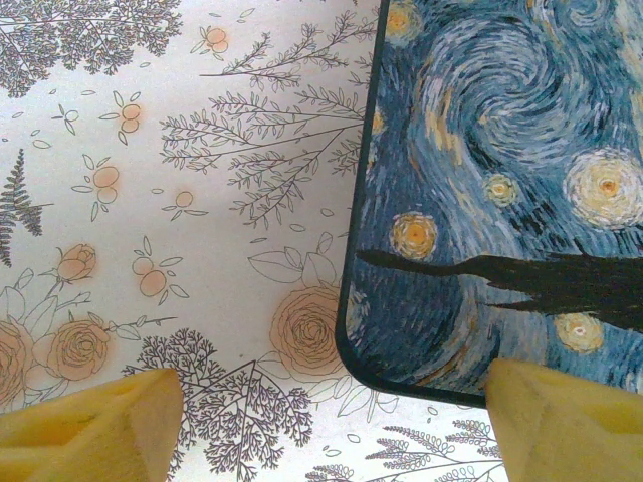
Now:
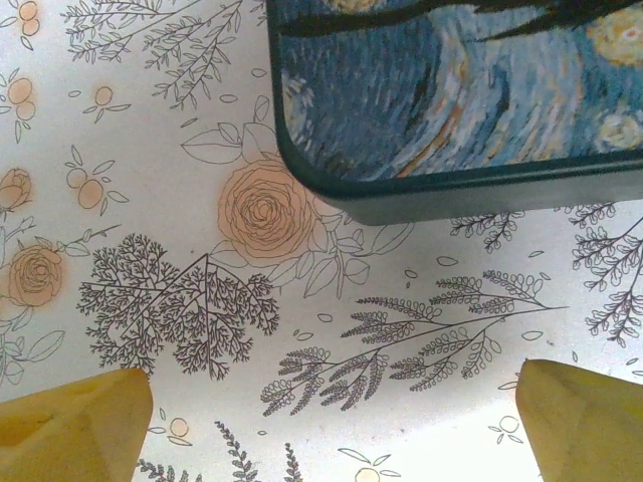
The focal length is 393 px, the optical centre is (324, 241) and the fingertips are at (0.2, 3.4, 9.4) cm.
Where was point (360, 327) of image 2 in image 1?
[383, 452]
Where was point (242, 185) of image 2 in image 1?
[297, 305]
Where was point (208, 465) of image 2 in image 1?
out of view
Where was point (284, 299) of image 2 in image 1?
[319, 415]
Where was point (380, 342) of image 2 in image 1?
[399, 469]
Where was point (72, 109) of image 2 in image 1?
[152, 204]
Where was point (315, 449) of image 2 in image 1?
out of view
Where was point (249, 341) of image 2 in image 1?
[280, 450]
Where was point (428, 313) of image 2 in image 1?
[443, 448]
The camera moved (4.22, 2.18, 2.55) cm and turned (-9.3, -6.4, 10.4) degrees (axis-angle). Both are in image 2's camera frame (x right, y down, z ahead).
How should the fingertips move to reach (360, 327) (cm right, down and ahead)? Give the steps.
Match in image 1: (383, 452)
Lens distortion: small
With the camera's turn undone = (383, 452) rotated by (9.3, 6.4, -10.4) degrees = (454, 364)
Shift in x = 454 - 360 = 94 px
Pixels from centre = 454 - 324 = 130 px
Depth = (focal length * move right - pixels from centre * move ahead) / shift = (393 * 4.22 - 130 * 2.55) / 94 = (1658.46 - 331.5) / 94 = 1326.96 / 94 = 14.1 cm
Right of the camera = (x - centre x) * depth / focal length = (360 - 324) * 14.1 / 393 = 1.3 cm
Down from the camera = (y - centre y) * depth / focal length = (327 - 241) * 14.1 / 393 = 3.1 cm
Offset = (right, down, depth) - fingertips = (1.3, 3.1, 14.1) - (0.2, 3.4, 9.4) = (1.1, -0.3, 4.7) cm
Would closing now pinch that exact spot? no
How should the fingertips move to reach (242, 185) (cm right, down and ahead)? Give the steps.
Match in image 1: (297, 305)
Lens distortion: small
With the camera's turn undone = (297, 305) rotated by (9.3, 6.4, -10.4) degrees = (347, 241)
Shift in x = 347 - 242 = 105 px
Pixels from centre = 347 - 324 = 23 px
Depth = (focal length * move right - pixels from centre * move ahead) / shift = (393 * 4.22 - 23 * 2.55) / 105 = (1658.46 - 58.65) / 105 = 1599.81 / 105 = 15.2 cm
Right of the camera = (x - centre x) * depth / focal length = (242 - 324) * 15.2 / 393 = -3.2 cm
Down from the camera = (y - centre y) * depth / focal length = (185 - 241) * 15.2 / 393 = -2.2 cm
Offset = (right, down, depth) - fingertips = (-3.2, -2.2, 15.2) - (0.2, 3.4, 9.4) = (-3.4, -5.6, 5.8) cm
Would closing now pinch that exact spot? no
